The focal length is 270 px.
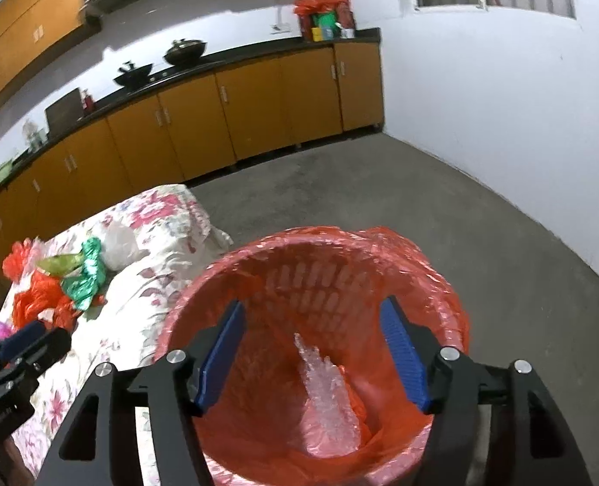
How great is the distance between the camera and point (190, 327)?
26.4cm

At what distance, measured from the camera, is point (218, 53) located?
1.612 metres

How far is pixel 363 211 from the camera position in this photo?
46.49 inches

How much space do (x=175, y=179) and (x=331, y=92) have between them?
120.6 centimetres

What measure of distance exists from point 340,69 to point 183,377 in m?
1.906

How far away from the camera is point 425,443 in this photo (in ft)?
0.419

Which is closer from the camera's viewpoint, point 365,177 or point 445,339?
point 445,339

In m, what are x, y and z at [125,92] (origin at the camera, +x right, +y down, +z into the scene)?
(-1.377, -1.150, 1.494)

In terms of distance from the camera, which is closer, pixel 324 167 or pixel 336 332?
pixel 336 332

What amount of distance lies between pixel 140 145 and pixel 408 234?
161.5 centimetres

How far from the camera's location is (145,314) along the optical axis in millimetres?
259

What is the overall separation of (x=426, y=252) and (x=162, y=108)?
1619mm

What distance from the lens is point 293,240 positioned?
0.314 metres

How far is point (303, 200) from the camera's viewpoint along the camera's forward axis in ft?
4.416

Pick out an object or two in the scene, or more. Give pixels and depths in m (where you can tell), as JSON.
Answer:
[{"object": "orange bag", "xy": [422, 274], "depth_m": 0.237}, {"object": "white wall", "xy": [530, 105]}]

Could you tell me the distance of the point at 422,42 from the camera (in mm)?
1104

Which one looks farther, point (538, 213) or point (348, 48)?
point (348, 48)

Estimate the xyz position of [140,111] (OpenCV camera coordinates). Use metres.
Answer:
(-0.989, -0.788, 1.271)
